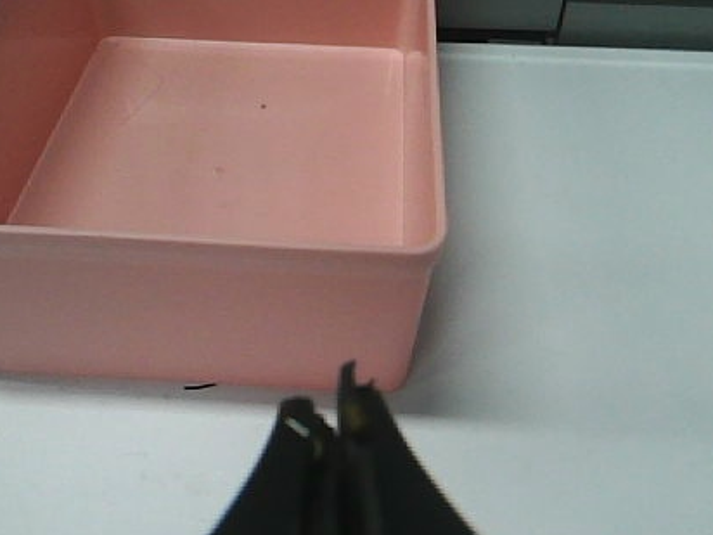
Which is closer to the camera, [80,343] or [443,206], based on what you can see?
[443,206]

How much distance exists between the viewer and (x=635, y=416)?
0.397 meters

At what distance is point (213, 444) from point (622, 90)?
1.218ft

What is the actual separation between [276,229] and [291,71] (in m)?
0.157

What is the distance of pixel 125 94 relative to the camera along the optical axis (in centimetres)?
55.4

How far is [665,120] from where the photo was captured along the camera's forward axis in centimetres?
55.7

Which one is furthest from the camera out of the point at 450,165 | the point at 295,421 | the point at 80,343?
the point at 450,165

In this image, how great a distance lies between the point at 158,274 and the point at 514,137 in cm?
28.5

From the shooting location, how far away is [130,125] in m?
0.531

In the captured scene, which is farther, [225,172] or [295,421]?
[225,172]

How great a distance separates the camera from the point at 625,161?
1.730 ft

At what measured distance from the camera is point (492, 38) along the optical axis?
631mm

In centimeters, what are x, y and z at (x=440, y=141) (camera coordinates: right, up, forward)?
(3.6, 5.4, 36.2)

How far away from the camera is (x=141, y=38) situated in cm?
60.2

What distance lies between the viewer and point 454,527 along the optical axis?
83 mm

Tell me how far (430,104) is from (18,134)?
0.241 meters

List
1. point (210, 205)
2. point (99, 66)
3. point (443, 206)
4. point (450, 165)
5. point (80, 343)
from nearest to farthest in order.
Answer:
point (443, 206)
point (80, 343)
point (210, 205)
point (450, 165)
point (99, 66)

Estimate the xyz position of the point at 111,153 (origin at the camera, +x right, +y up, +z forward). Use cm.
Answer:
(-14.9, 6.9, 51.0)

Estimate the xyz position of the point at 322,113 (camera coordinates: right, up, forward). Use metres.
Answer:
(-0.022, 0.100, 0.547)

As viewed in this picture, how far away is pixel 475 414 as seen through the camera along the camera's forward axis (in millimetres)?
393

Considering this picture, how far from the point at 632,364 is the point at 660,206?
0.402 ft

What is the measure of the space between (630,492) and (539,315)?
99 mm

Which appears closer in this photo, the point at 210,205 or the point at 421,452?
the point at 421,452
